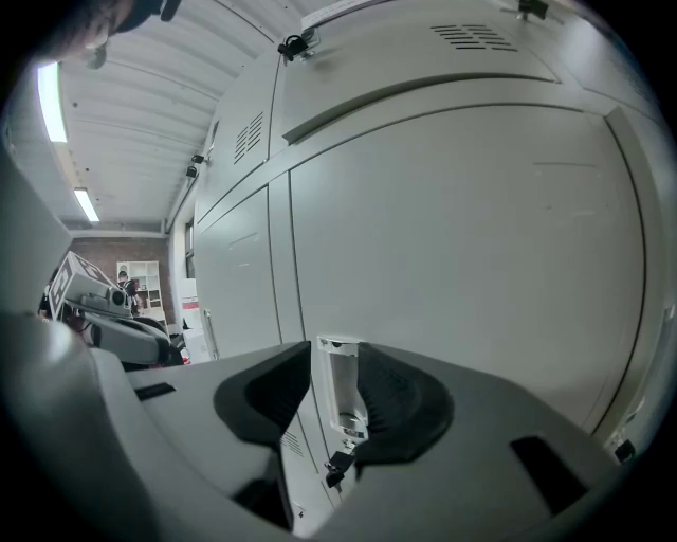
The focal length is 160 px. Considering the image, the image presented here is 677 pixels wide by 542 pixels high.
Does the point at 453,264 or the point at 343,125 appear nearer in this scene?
the point at 453,264

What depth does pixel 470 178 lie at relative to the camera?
0.221 feet

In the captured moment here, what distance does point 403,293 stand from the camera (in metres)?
0.090

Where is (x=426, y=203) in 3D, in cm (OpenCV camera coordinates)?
(5.1, -3.6, 8.1)

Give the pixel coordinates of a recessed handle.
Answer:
(342, 387)

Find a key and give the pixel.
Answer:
[336,463]

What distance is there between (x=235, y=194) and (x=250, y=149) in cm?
6.3

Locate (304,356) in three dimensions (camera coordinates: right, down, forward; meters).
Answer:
(-0.021, 0.056, 0.091)

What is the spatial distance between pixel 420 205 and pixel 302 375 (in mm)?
123

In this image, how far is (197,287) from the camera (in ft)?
0.921

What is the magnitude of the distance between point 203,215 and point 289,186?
0.252 m

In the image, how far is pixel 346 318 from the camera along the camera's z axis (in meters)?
0.109

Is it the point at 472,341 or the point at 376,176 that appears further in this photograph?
the point at 376,176

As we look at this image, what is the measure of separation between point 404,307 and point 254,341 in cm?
17.6

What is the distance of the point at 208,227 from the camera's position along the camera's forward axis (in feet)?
0.770

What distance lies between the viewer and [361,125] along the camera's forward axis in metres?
0.096

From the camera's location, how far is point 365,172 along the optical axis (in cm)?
9.8

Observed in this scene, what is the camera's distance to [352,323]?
0.351ft

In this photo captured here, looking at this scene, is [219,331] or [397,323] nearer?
[397,323]
